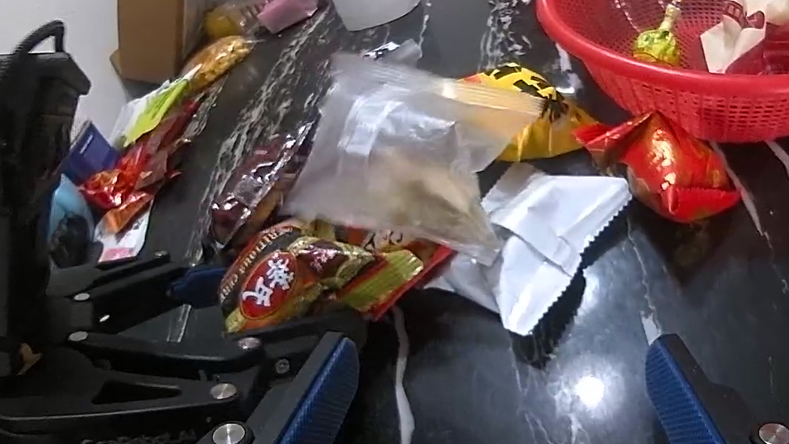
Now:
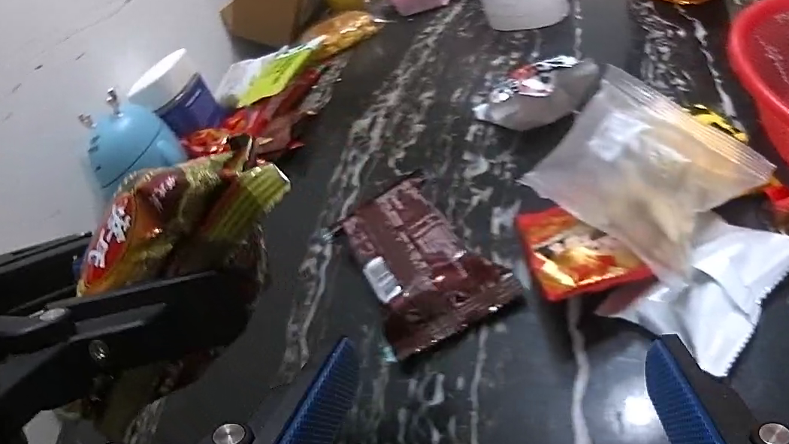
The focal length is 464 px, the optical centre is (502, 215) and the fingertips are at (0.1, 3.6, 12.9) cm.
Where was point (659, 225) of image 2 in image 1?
[441, 198]
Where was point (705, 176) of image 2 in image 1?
[474, 134]
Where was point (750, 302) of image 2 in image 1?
[565, 253]
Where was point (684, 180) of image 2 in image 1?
[453, 145]
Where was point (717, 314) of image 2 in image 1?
[523, 269]
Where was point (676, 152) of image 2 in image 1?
[437, 119]
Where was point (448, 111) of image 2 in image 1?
[300, 117]
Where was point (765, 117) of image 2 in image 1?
[579, 61]
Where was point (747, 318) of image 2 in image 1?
[561, 270]
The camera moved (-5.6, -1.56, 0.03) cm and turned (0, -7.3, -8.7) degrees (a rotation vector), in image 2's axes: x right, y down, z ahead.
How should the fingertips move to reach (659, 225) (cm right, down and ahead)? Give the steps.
In image 1: (441, 198)
Lens distortion: small
Corrected for the turn = (441, 198) rotated by (0, 7.3, 8.7) degrees = (503, 194)
Shift in x = 503 - 659 = -156 px
Pixels from centre = 503 - 502 = 1 px
Depth = (focal length * move right - pixels from centre * move ahead) / shift = (464 * (-5.6) - 1 * 0.03) / (-156) = (-2598.4 - 0.03) / (-156) = -2598.43 / (-156) = 16.7 cm
Right of the camera ~ 5.9 cm
Down from the camera ~ 0.4 cm
From the fingertips = (right, down, depth) - fingertips = (5.9, 0.4, 16.7) - (0.1, 3.6, 12.9) = (5.8, -3.2, 3.8) cm
Would the fingertips close on that exact spot? no
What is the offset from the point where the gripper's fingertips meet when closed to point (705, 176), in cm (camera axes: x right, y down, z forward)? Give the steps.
In image 1: (474, 134)
Lens distortion: too large to triangulate
Depth by eye ~ 16.2 cm
Right of the camera ~ 7.6 cm
Down from the camera ~ -1.4 cm
From the fingertips = (right, down, depth) - fingertips = (7.6, -1.4, 16.2) - (0.1, 3.6, 12.9) = (7.5, -5.0, 3.3) cm
Would the fingertips close on that exact spot? no
